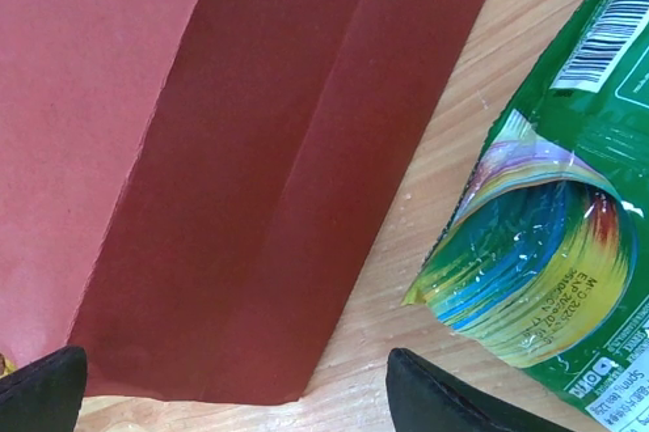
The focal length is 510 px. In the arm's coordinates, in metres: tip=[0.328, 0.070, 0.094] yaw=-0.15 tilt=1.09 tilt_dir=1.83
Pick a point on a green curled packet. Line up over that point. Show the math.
Green curled packet: at (548, 245)
Where the gripper would land: (358, 353)
Error right in the image ~ 0.077 m
Error up in the image ~ 0.032 m
Image right, in the arm's axes = (cos(yaw), sin(yaw)) = (cos(-0.15), sin(-0.15)) = (0.989, -0.149)
Image up, in the arm's axes = (-sin(yaw), cos(yaw)) = (0.149, 0.989)
Move = error right * image right + error up * image up = 0.077 * (0.989, -0.149) + 0.032 * (0.149, 0.989) = (0.081, 0.020) m
Goal = tip + move = (0.328, 0.070) + (0.081, 0.020) = (0.409, 0.090) m
Length of the move = sqrt(0.081**2 + 0.020**2) = 0.083 m
Lined up before moving (within 0.02 m)? 0.083 >= 0.02, so no
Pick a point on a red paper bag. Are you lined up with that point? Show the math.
Red paper bag: at (168, 140)
Where the gripper would land: (358, 353)
Error right in the image ~ -0.003 m
Error up in the image ~ 0.059 m
Image right, in the arm's axes = (cos(yaw), sin(yaw)) = (cos(-0.15), sin(-0.15)) = (0.989, -0.149)
Image up, in the arm's axes = (-sin(yaw), cos(yaw)) = (0.149, 0.989)
Move = error right * image right + error up * image up = -0.003 * (0.989, -0.149) + 0.059 * (0.149, 0.989) = (0.006, 0.059) m
Goal = tip + move = (0.328, 0.070) + (0.006, 0.059) = (0.334, 0.129) m
Length of the move = sqrt(0.006**2 + 0.059**2) = 0.059 m
Lined up (within 0.02 m)? 0.059 >= 0.02, so no
